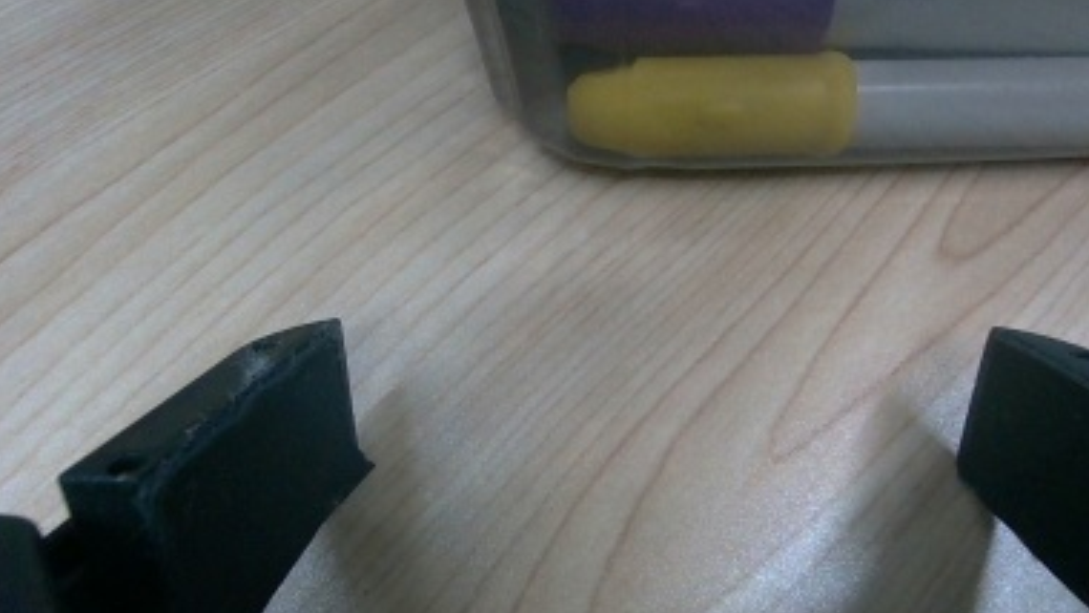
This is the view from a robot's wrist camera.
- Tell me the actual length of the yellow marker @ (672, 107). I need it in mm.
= 48
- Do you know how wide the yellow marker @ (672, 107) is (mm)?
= 17
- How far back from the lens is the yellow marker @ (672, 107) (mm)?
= 103
